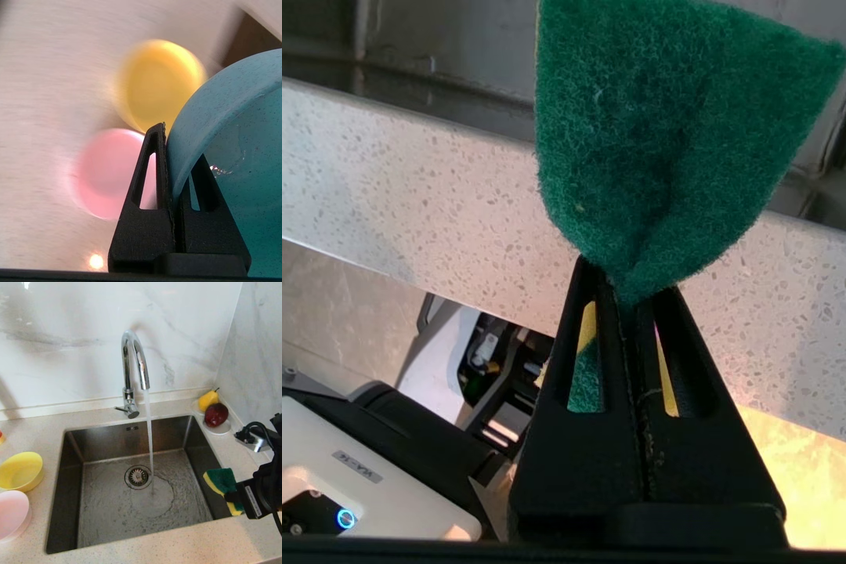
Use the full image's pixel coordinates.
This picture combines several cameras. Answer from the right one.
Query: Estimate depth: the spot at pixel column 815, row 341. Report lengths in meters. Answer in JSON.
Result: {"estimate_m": 0.257}
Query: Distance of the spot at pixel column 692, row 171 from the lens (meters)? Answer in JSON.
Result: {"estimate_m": 0.101}
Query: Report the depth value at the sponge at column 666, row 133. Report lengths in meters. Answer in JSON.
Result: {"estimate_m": 0.099}
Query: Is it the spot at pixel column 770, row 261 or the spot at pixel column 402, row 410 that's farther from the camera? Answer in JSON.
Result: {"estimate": "spot at pixel column 402, row 410"}
